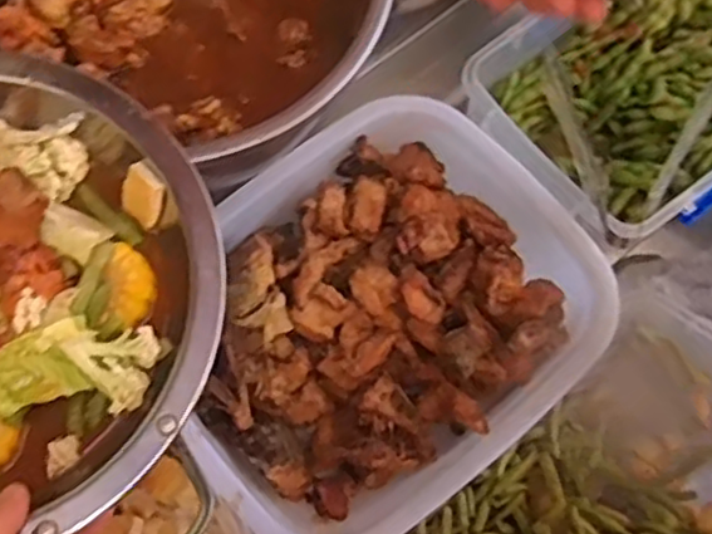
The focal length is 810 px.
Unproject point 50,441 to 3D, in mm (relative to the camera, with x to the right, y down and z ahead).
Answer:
(-163, 93, 423)

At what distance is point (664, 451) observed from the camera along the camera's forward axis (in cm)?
66.8

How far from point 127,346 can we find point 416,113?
33.7 centimetres

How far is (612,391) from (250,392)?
0.291m

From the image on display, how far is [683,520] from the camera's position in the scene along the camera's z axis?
0.653 m

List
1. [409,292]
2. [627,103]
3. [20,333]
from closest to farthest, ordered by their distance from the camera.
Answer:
[20,333], [409,292], [627,103]

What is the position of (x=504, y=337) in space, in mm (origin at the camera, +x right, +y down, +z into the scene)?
(113, 54, 647)

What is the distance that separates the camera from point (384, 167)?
67.4cm

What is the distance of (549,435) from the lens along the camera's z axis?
25.94 inches

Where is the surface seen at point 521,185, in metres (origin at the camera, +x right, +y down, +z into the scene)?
(0.127, -0.064, 0.645)

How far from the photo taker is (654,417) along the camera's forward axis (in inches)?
26.43

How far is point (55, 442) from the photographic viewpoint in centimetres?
42.3

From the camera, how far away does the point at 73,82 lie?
45.5 centimetres

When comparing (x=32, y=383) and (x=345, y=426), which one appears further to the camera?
(x=345, y=426)

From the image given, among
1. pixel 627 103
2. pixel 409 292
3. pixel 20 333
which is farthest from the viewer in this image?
pixel 627 103

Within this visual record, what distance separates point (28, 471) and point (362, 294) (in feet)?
0.971

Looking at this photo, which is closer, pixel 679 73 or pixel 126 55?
pixel 126 55

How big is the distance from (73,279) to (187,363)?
8.0cm

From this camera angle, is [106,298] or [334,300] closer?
[106,298]

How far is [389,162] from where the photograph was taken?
67.7cm

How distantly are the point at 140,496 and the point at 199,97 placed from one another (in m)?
0.311

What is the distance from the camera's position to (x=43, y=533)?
0.379 metres

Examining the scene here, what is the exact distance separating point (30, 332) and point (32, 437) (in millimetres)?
59
